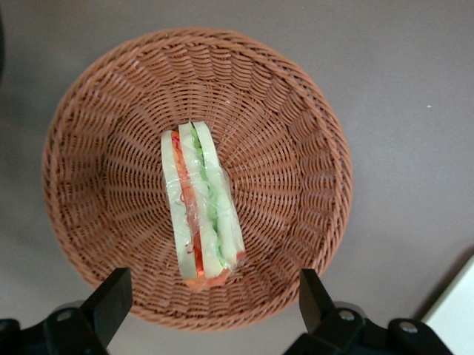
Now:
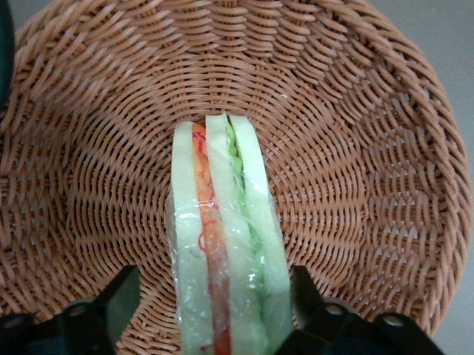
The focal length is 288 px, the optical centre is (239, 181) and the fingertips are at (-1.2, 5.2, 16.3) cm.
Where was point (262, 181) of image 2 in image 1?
[214, 160]
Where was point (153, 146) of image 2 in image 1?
[151, 149]
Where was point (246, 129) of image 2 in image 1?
[204, 129]
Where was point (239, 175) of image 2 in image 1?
[201, 158]
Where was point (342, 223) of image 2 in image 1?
[282, 179]
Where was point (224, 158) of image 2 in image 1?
[191, 150]
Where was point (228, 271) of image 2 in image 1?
[196, 209]
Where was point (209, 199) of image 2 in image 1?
[184, 174]
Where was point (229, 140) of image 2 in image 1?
[194, 138]
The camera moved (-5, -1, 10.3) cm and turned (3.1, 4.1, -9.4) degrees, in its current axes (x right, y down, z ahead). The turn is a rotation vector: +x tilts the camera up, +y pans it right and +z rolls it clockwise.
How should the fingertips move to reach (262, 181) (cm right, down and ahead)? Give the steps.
Same point in image 1: (214, 160)
Lens distortion: small
With the camera's turn undone = (214, 160) rotated by (-3.1, -4.1, 9.4) degrees = (196, 170)
Disparity in x = 196 - 262 = -66 px
Pixels from centre = 196 - 239 = -43 px
Depth = (focal length * move right - pixels from centre * move ahead) / disparity = (288 * (-5) - (-43) * 10.3) / (-66) = (-1440 - (-442.9)) / (-66) = -997.1 / (-66) = 15.1 cm
Right of the camera = (x - centre x) * depth / focal length = (262 - 239) * 15.1 / 288 = 1.2 cm
Down from the camera = (y - centre y) * depth / focal length = (181 - 181) * 15.1 / 288 = 0.0 cm
From the fingertips = (right, down, depth) - fingertips = (1.2, 0.0, 15.1) - (-1.2, 5.2, 16.3) = (2.4, -5.2, -1.2) cm
Would the fingertips close on that exact spot? no
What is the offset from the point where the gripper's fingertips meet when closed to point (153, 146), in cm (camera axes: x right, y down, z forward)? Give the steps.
Same point in image 1: (151, 149)
Lens distortion: small
With the camera's turn undone = (151, 149) rotated by (-3.1, -4.1, 9.4) degrees = (134, 148)
Disparity in x = 134 - 153 = -19 px
Pixels from centre = 134 - 239 = -105 px
Depth = (focal length * move right - pixels from centre * move ahead) / disparity = (288 * (-5) - (-105) * 10.3) / (-19) = (-1440 - (-1081.5)) / (-19) = -358.5 / (-19) = 18.9 cm
Right of the camera = (x - centre x) * depth / focal length = (153 - 239) * 18.9 / 288 = -5.6 cm
Down from the camera = (y - centre y) * depth / focal length = (146 - 181) * 18.9 / 288 = -2.3 cm
From the fingertips = (right, down, depth) - fingertips = (-5.6, -2.3, 18.9) - (-1.2, 5.2, 16.3) = (-4.4, -7.5, 2.6) cm
Would the fingertips close on that exact spot? no
